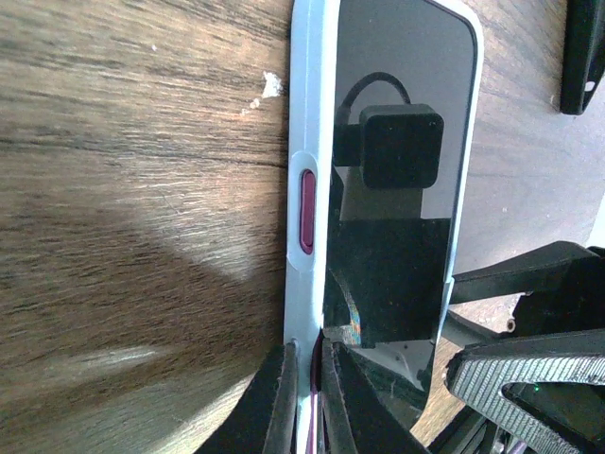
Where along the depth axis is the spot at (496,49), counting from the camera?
Its depth is about 0.153 metres.

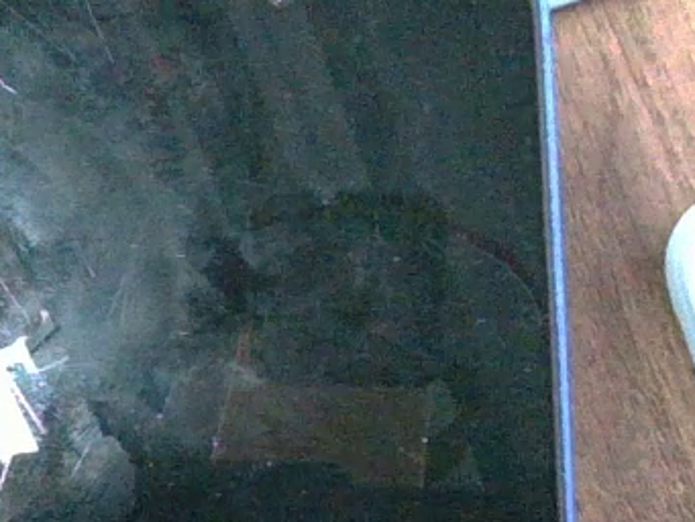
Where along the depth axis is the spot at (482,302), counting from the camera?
Its depth is about 0.087 metres.

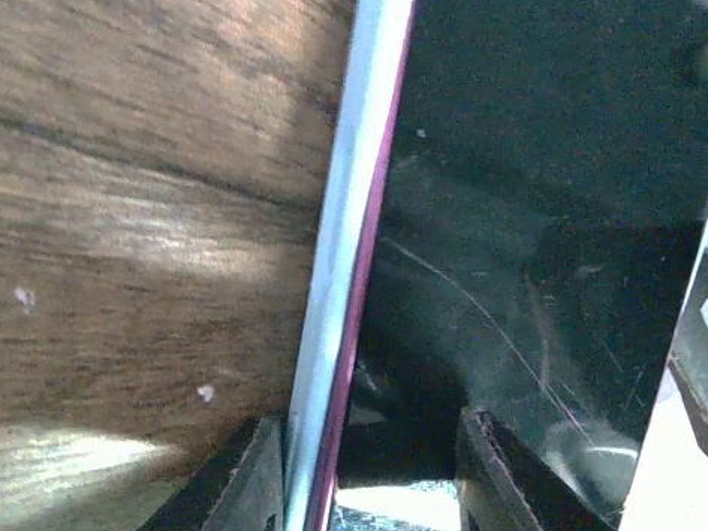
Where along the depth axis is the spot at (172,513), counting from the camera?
Its depth is about 0.063 metres.

